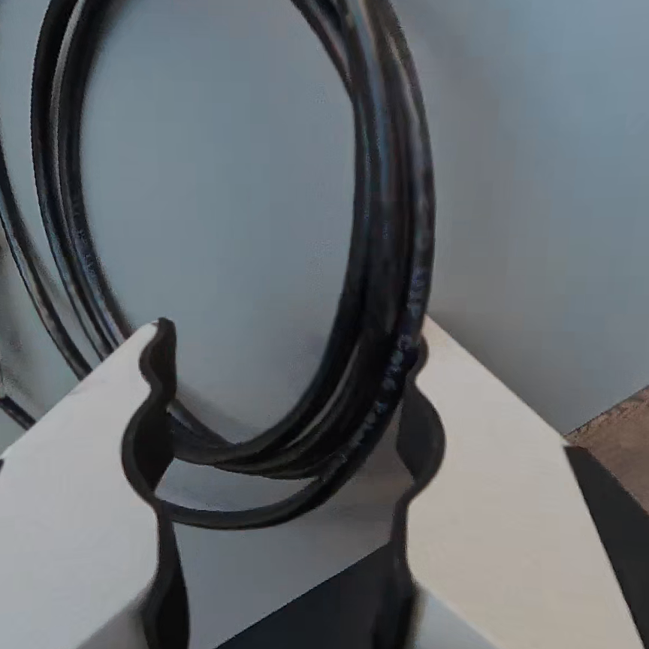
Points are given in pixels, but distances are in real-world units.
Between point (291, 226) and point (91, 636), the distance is 11.9 centimeters.
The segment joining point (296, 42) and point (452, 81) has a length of 3.9 centimeters.
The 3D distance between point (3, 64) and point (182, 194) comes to 7.7 centimeters.
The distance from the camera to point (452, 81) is 13.3 centimeters.
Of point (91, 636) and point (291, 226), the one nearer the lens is point (91, 636).
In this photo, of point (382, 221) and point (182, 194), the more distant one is point (182, 194).
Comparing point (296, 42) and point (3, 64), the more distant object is point (3, 64).
